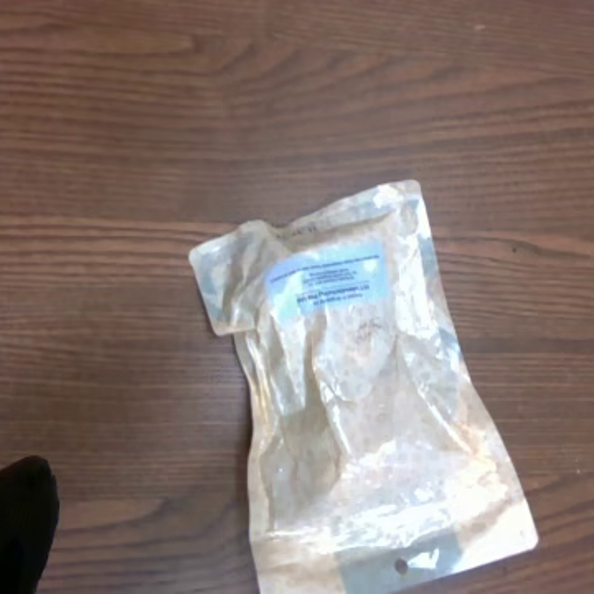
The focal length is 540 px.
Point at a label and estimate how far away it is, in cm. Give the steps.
Pixel: (332, 278)
Endpoints: (267, 291), (385, 266)
Span in the image = √((385 − 267)² + (291 − 266)²) = 121 px
Real span ≈ 7.3 cm
Depth = focal length × real span ÷ span in the image = 540 × 7.3 ÷ 121 = 32.6 cm
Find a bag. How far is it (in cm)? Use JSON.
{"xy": [390, 509], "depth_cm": 29.8}
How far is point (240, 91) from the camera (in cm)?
34.3
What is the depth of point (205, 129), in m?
0.336
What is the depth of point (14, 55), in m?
0.319
